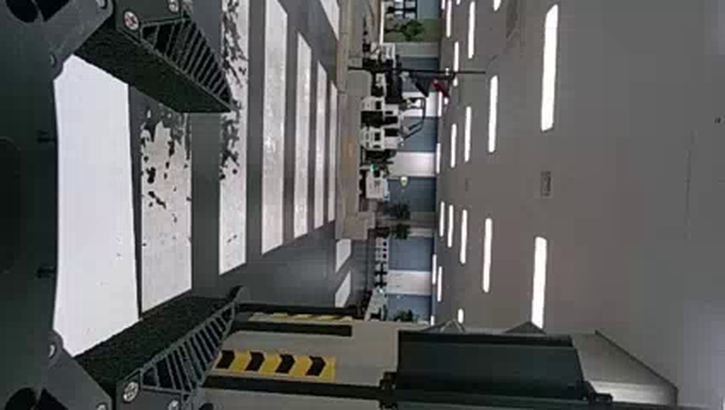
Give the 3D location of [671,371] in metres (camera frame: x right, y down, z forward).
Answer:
(1.686, 0.939, 2.052)

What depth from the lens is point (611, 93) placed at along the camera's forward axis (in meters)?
2.740

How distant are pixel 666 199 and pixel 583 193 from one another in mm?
963

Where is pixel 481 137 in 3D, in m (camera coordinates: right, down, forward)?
(2.188, -1.280, 7.190)

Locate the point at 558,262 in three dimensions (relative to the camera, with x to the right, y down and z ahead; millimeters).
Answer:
(1823, 566, 3548)

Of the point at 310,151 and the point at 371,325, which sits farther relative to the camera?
the point at 310,151

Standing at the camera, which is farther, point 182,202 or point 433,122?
point 433,122

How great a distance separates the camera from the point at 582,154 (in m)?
3.165

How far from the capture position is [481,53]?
7.362m

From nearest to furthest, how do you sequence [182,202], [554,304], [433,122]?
[182,202], [554,304], [433,122]

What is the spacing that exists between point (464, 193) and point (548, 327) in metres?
5.318

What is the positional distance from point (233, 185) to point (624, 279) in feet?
9.001

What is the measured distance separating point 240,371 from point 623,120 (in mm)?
3041

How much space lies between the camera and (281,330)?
2232 millimetres

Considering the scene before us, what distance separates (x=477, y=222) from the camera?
7.297m

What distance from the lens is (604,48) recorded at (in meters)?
2.853

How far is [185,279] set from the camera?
2.017 metres

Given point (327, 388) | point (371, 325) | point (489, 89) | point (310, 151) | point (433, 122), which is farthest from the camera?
point (433, 122)

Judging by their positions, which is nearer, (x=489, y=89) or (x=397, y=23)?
(x=489, y=89)

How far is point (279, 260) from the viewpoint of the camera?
11.765 feet

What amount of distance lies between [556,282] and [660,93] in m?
1.965

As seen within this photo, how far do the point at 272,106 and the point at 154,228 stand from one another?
181.1cm

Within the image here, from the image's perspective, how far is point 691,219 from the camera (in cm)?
194.3
